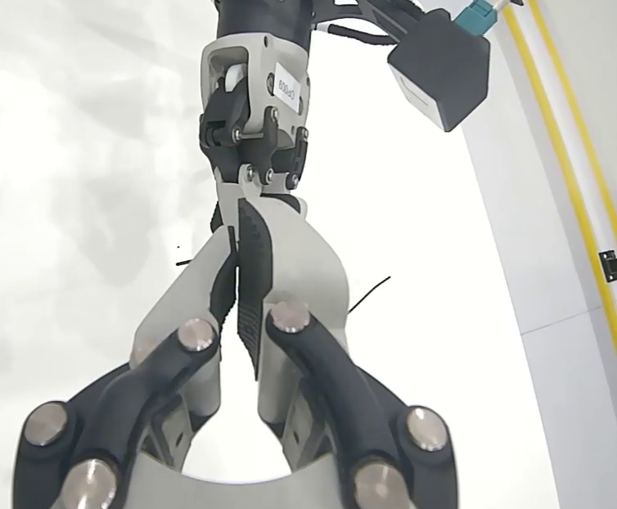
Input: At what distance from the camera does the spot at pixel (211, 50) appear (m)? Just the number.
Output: 0.196
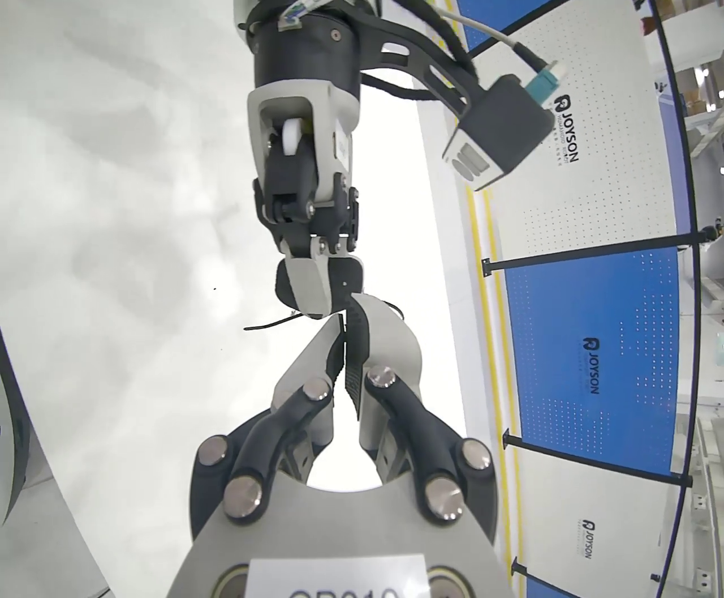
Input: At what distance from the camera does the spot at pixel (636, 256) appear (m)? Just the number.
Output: 1.181
